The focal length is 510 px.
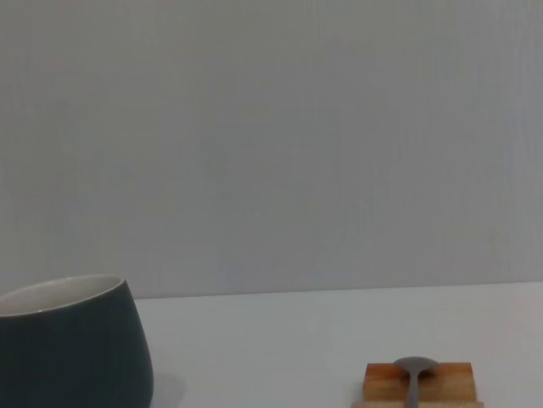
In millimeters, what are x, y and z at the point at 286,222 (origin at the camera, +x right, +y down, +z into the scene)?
(10, 18, 546)

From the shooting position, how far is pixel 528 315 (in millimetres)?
447

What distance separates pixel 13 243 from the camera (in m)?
0.593

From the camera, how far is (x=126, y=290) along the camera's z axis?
33.1 cm

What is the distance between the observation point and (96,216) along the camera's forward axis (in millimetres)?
572

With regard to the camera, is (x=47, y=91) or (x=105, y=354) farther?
(x=47, y=91)

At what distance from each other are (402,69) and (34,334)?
0.384 m

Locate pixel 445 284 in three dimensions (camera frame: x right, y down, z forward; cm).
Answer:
(17.7, 8.3, 54.2)

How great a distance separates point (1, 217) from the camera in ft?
1.920

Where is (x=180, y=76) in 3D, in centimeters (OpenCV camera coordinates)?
(-9.8, -12.9, 51.9)

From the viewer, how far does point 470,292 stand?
51.8cm

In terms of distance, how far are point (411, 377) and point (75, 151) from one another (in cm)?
42.3

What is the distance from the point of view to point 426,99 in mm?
497

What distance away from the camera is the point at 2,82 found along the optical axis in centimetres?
54.4

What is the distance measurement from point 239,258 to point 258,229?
4.1 cm

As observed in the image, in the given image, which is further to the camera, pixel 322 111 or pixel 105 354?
pixel 322 111

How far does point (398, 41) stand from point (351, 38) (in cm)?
4.4

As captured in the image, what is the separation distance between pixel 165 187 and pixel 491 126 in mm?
336

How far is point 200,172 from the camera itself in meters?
0.543

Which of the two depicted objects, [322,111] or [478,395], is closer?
[478,395]

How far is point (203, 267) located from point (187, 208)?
0.069 meters
